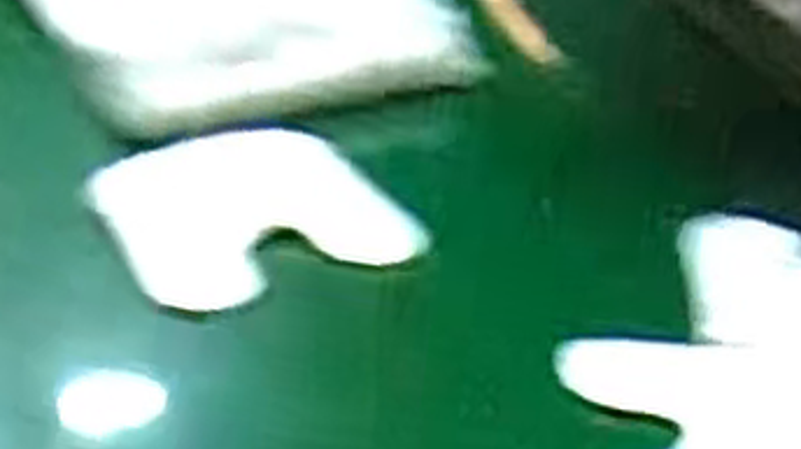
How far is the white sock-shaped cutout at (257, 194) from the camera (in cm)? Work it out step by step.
Opposite edges: (83, 189), (430, 244)
Physical span ~ 15.9 cm
Apparent span = sqrt((430 - 83)**2 + (244 - 189)**2) = 351 px
Focal length ~ 1650 px
Depth = focal length * physical span / apparent span = 1650 * 15.9 / 351 = 74.7 cm
